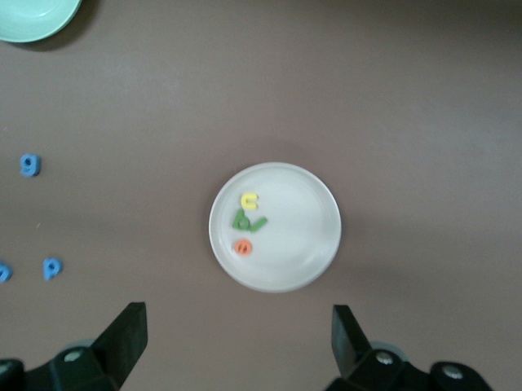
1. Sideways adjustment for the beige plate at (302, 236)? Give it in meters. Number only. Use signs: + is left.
-0.076
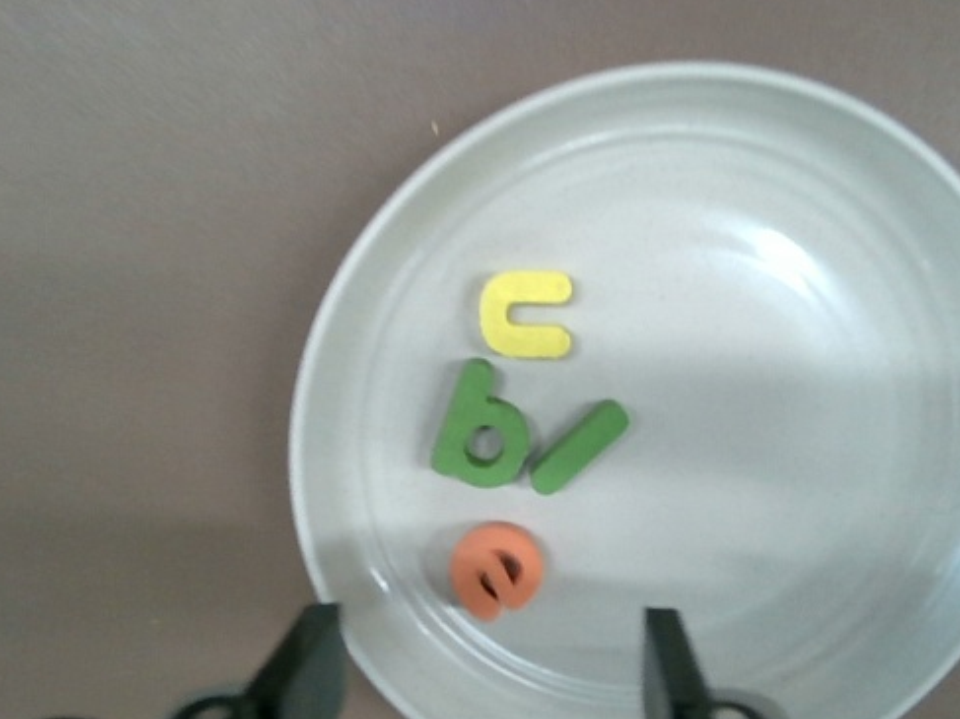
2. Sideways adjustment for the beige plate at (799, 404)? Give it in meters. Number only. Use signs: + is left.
-0.084
